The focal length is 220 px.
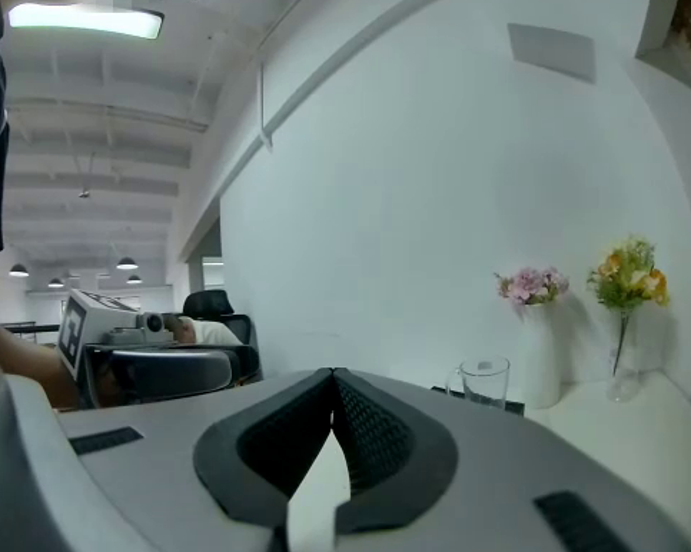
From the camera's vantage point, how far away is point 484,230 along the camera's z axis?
19.85 inches

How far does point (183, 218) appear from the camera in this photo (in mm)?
3070

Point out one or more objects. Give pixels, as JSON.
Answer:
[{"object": "cup", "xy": [485, 381]}]

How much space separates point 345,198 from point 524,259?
632mm

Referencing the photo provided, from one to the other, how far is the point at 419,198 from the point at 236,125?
1731mm

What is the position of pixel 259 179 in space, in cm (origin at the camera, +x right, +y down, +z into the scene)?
(-56.7, -63.4, 127.9)

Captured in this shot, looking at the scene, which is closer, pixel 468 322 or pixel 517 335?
pixel 517 335

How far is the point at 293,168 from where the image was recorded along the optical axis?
102.2 cm

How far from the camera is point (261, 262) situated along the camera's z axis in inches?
50.96

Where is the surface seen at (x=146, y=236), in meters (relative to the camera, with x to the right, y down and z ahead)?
(-5.034, -0.901, 4.207)

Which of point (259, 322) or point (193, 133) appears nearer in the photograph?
point (259, 322)

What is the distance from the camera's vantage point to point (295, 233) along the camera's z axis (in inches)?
40.90

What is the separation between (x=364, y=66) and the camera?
68.0cm

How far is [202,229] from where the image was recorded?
2.564 metres

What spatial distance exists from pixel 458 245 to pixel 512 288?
20.1cm

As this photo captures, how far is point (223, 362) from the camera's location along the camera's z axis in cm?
12.2

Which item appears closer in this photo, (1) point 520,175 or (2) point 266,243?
(1) point 520,175

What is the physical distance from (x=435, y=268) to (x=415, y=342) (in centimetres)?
24.2
